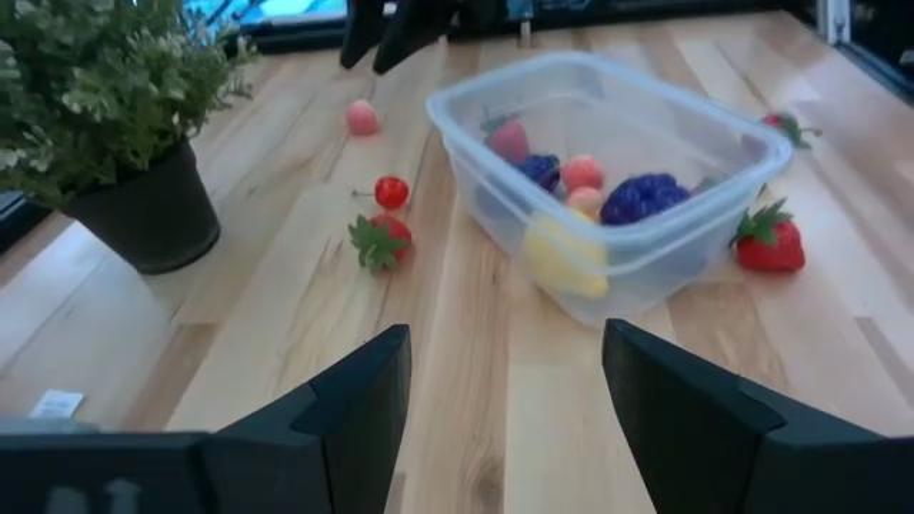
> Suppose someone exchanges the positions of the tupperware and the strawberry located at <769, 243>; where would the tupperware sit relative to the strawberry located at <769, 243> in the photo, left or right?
right
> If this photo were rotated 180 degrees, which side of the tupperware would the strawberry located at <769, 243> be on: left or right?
left
